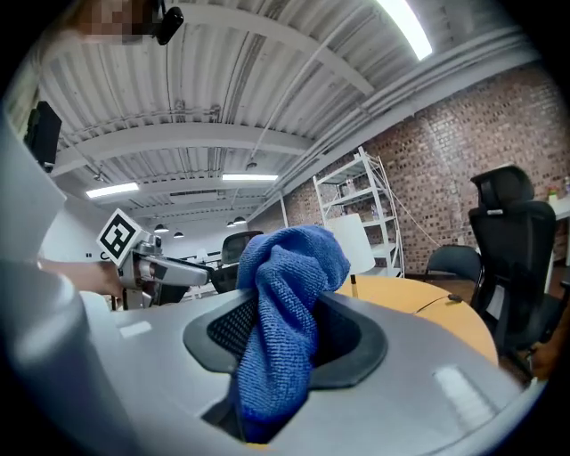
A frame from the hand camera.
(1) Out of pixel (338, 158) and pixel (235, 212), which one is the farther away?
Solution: Pixel (235, 212).
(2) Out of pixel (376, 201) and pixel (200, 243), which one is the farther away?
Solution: Pixel (200, 243).
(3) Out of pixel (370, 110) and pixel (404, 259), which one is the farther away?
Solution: Pixel (404, 259).
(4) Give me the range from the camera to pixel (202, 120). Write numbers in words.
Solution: One hundred fifty-two centimetres.
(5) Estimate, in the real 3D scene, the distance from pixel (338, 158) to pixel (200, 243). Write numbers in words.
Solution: Five hundred thirty-nine centimetres.
